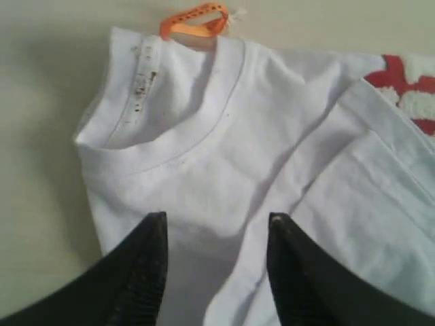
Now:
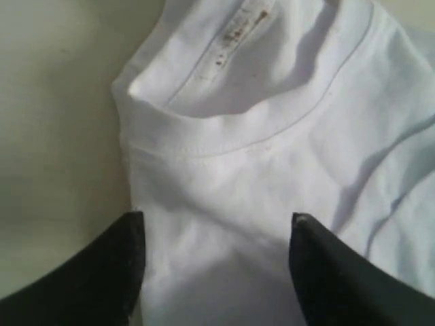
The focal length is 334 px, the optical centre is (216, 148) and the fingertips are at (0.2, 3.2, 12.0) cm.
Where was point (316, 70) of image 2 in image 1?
[204, 102]
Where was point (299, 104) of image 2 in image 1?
[198, 127]
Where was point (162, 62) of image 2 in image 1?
[97, 117]
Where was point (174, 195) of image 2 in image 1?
[118, 204]
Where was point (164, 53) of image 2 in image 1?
[98, 111]
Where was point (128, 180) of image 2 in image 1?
[90, 200]
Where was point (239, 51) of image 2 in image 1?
[149, 100]
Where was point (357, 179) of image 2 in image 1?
[269, 174]
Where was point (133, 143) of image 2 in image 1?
[84, 174]
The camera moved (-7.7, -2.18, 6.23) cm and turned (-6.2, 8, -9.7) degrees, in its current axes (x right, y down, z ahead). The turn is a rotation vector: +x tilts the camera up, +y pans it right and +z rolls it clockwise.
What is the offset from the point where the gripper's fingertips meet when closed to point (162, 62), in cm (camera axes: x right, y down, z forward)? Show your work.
In image 1: (97, 117)
Lens distortion: small
Without the rotation = (97, 117) rotated by (6.2, -8, 9.7) degrees = (49, 51)
Disparity in x = 49 − 162 = -113 px
Pixels from centre = 49 − 216 = -167 px
Depth = (focal length × move right − pixels from centre × move ahead) / disparity = (334 × (-7.7) − (-167) × 6.23) / (-113) = (-2571.8 − (-1040.41)) / (-113) = -1531.39 / (-113) = 13.6 cm
Right of the camera = (x − centre x) × depth / focal length = (162 − 216) × 13.6 / 334 = -2.2 cm
Down from the camera = (y − centre y) × depth / focal length = (62 − 148) × 13.6 / 334 = -3.5 cm
Offset = (right, down, depth) − fingertips = (-2.2, -3.5, 13.6) − (0.2, 3.2, 12.0) = (-2.4, -6.7, 1.6) cm
Between the fingers? no
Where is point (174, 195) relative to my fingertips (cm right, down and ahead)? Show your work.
In image 1: (118, 204)
Lens distortion: small
Without the rotation = (118, 204) rotated by (6.2, -8, 9.7) degrees = (61, 147)
Disparity in x = 61 − 174 = -113 px
Pixels from centre = 61 − 216 = -155 px
Depth = (focal length × move right − pixels from centre × move ahead) / disparity = (334 × (-7.7) − (-155) × 6.23) / (-113) = (-2571.8 − (-965.65)) / (-113) = -1606.15 / (-113) = 14.2 cm
Right of the camera = (x − centre x) × depth / focal length = (174 − 216) × 14.2 / 334 = -1.8 cm
Down from the camera = (y − centre y) × depth / focal length = (195 − 148) × 14.2 / 334 = 2.0 cm
Offset = (right, down, depth) − fingertips = (-1.8, 2.0, 14.2) − (0.2, 3.2, 12.0) = (-2.0, -1.2, 2.2) cm
Between the fingers? no
